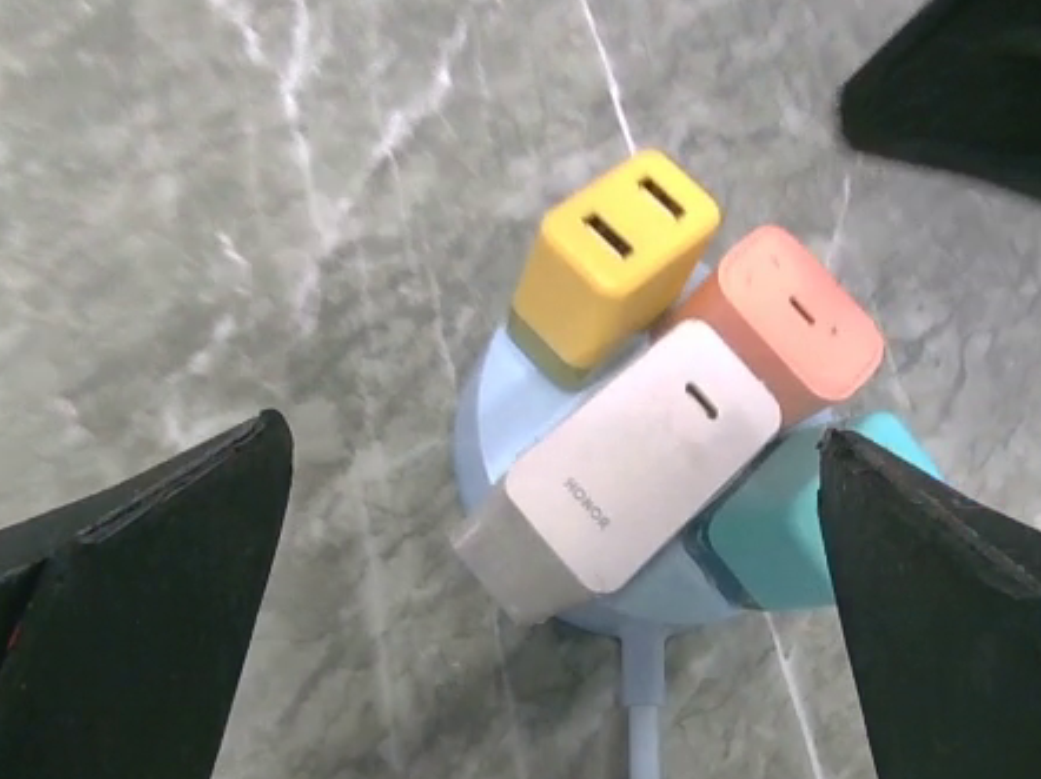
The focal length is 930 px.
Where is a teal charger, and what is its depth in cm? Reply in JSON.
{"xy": [761, 551], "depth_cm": 20.0}
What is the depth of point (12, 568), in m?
0.084
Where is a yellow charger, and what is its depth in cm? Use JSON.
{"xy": [615, 257], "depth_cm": 19.5}
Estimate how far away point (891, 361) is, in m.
0.307
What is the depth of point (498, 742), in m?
0.222
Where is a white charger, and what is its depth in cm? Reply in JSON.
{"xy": [604, 493], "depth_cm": 16.5}
